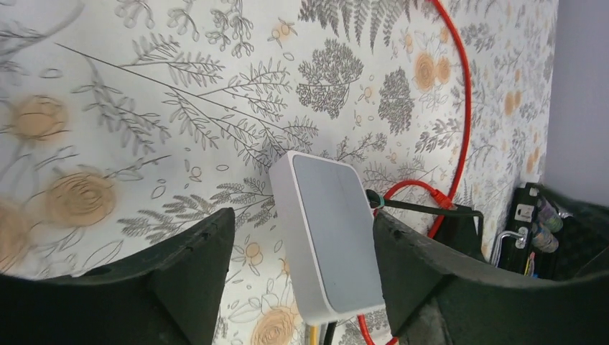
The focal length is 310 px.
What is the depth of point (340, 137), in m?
0.254
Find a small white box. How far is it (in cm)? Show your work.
Pixel: (324, 213)
Edge pixels: (308, 154), (349, 317)
Size in the image = √((349 − 308)² + (317 − 154)²) = 168 px
Real size ≈ 10.2 cm
Depth = focal length × real size / size in the image = 310 × 10.2 / 168 = 18.8 cm
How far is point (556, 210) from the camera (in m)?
0.629
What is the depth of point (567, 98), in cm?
64.8
